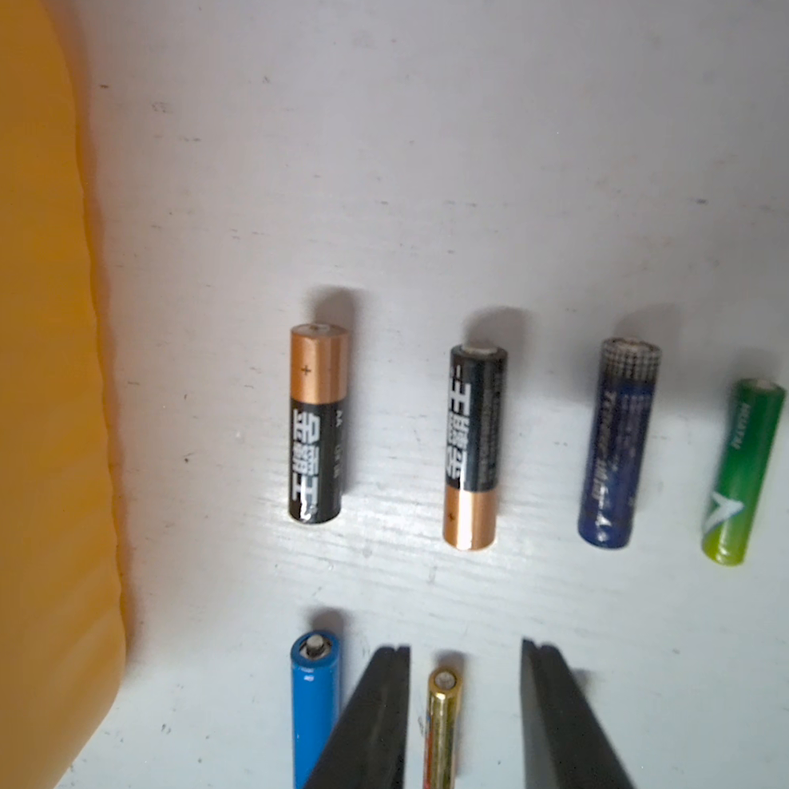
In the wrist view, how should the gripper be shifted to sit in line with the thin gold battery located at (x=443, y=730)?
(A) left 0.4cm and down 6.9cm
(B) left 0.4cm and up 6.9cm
(A) left 0.4cm and down 6.9cm
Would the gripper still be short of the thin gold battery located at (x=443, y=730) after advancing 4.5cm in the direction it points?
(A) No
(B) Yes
(A) No
